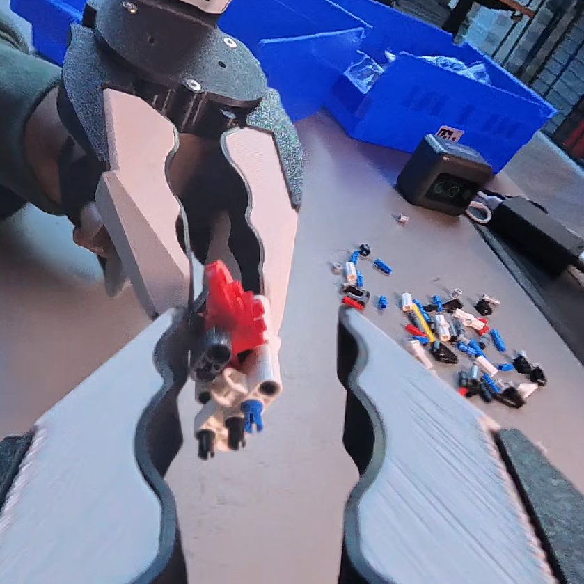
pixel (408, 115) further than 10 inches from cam Yes.
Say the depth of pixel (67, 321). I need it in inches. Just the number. 11.0
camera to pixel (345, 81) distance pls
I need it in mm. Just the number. 677
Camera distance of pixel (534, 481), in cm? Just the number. 8.3
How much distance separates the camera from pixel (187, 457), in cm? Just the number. 24.5
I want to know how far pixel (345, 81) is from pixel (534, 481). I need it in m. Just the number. 0.647
